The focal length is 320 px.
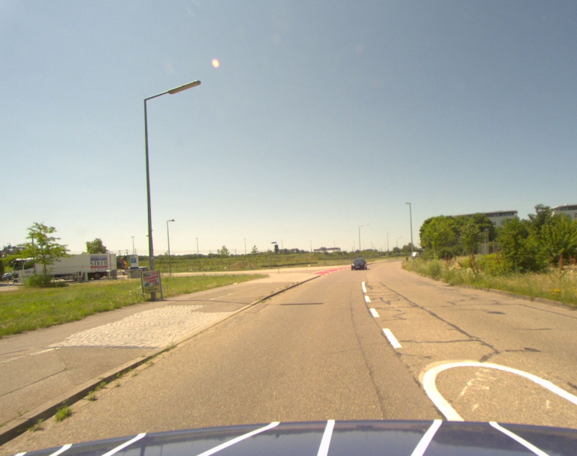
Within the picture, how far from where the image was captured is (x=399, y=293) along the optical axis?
13470mm

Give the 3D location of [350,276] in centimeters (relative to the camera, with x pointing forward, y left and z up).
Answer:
(2603, -545, -415)

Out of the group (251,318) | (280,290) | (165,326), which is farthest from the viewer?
(280,290)

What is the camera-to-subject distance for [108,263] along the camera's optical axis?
4496cm

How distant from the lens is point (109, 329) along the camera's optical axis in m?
8.67

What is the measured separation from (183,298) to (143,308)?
2.54 m

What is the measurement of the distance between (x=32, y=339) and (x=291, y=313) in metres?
6.19

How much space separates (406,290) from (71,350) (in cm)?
1286

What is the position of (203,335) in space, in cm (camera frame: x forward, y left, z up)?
(747, 191, -252)

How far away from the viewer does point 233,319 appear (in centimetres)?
926

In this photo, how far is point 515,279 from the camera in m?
12.4

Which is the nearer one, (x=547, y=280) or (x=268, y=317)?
(x=268, y=317)

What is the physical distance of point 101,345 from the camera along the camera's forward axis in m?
6.89

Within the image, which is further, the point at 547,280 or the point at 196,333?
the point at 547,280

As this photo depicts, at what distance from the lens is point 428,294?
1267cm

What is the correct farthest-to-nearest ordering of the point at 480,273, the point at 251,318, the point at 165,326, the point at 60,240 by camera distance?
1. the point at 60,240
2. the point at 480,273
3. the point at 251,318
4. the point at 165,326

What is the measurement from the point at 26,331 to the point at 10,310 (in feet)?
21.8

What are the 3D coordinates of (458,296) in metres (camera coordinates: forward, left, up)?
(11.86, -7.01, -2.76)

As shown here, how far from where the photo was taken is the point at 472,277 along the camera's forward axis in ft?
44.3

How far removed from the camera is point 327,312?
952cm

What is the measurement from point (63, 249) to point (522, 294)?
36.2m

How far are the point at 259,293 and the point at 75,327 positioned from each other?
7.48 metres
